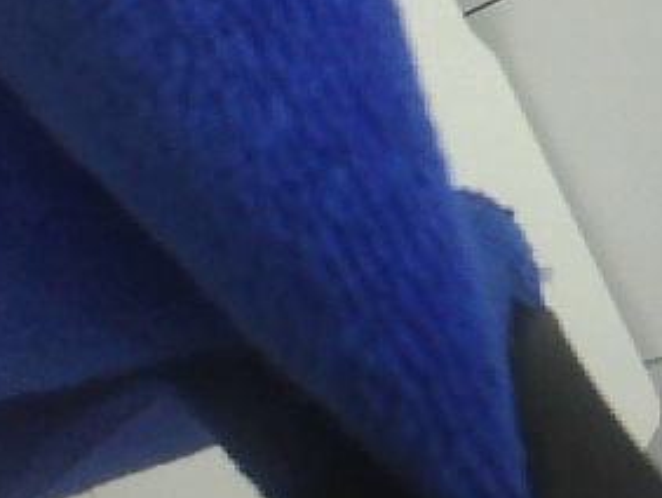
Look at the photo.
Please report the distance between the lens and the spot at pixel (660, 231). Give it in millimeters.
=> 1114
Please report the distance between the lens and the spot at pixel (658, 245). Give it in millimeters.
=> 1125
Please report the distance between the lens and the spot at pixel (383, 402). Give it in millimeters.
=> 91
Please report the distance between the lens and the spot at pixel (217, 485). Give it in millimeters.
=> 769
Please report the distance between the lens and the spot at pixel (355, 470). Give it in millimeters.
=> 89
